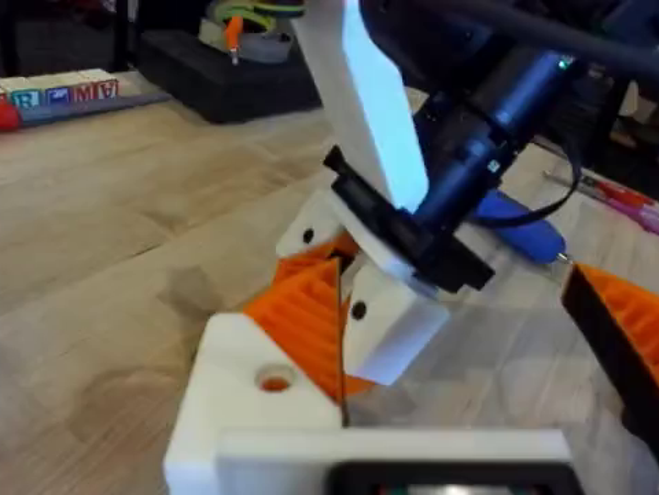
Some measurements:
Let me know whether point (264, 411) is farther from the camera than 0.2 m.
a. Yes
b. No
b
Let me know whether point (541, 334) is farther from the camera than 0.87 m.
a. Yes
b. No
b
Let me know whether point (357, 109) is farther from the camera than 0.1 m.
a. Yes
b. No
a
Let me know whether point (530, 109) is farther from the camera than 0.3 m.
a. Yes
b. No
b
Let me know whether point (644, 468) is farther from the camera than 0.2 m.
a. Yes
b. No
a
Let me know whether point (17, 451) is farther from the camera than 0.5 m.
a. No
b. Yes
a
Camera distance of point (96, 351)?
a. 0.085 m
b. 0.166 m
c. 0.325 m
c
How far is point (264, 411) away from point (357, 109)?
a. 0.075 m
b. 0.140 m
b
